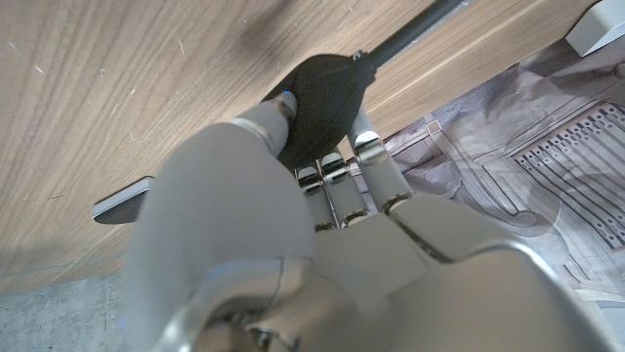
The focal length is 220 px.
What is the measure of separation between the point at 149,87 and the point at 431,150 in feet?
1.678

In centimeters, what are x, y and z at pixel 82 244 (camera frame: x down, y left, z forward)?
(12.4, 47.7, 46.3)

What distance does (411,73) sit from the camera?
1.061ft

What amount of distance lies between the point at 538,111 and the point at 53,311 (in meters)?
1.274

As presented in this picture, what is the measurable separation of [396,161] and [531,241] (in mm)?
262

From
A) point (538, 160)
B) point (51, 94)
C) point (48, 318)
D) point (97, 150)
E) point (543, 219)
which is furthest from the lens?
point (48, 318)

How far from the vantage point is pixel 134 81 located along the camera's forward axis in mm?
189

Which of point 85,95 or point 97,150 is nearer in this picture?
point 85,95

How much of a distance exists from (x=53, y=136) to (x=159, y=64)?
13.2 cm

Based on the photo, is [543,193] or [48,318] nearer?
[543,193]

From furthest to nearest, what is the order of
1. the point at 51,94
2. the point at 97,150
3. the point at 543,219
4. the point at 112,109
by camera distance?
the point at 543,219 > the point at 97,150 > the point at 112,109 > the point at 51,94

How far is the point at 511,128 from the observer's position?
0.425 m

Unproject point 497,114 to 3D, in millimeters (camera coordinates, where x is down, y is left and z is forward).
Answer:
(-122, -382, 440)

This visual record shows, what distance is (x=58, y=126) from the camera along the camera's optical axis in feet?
0.661

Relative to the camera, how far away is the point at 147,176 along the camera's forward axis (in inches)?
12.63

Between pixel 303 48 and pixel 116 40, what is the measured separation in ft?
0.489

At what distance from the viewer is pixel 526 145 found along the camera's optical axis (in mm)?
406

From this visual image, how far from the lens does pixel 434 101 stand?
436 mm

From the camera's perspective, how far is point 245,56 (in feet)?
0.667

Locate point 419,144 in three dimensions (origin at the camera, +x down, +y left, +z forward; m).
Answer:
(-0.078, -0.258, 0.504)

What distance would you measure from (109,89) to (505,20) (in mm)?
459

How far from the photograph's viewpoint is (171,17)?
156 mm

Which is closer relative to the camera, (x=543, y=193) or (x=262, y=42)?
(x=262, y=42)
